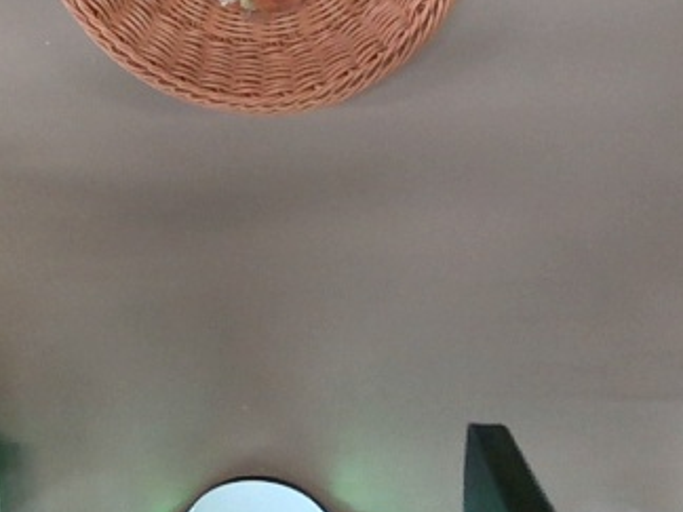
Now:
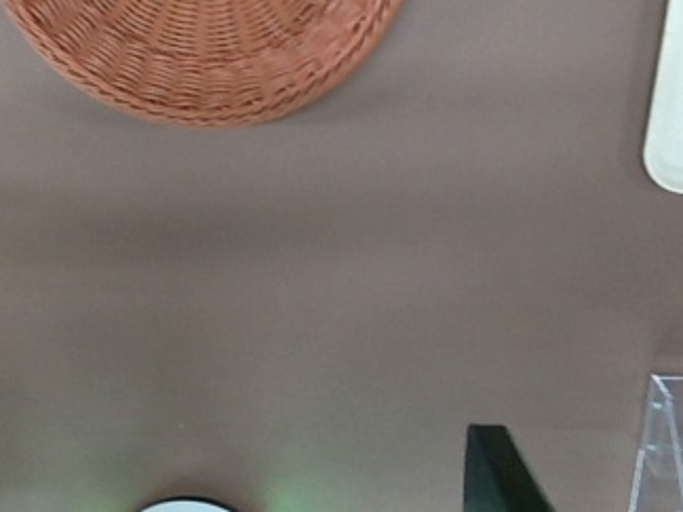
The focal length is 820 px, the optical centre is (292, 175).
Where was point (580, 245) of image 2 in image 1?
[646, 218]
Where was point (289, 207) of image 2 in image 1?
[350, 189]
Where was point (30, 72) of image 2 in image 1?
[86, 63]
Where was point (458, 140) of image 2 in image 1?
[521, 116]
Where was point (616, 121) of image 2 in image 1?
out of view
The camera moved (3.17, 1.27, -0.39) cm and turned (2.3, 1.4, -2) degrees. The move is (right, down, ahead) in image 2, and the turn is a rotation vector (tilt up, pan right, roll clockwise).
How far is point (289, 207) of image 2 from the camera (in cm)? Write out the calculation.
In image 1: (350, 189)
Lens distortion: small
Without the rotation = (350, 189) rotated by (-2.3, -1.4, 2) degrees = (329, 224)
Shift in x = 329 - 289 = 40 px
Pixels from centre = 329 - 292 = 37 px
Depth = (focal length * move right - pixels from centre * move ahead) / shift = (820 * 3.17 - 37 * (-0.39)) / 40 = (2599.4 - (-14.43)) / 40 = 2613.83 / 40 = 65.3 cm
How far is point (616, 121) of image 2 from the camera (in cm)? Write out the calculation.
In image 1: out of view, so can't triangulate
Depth ~ 60.8 cm
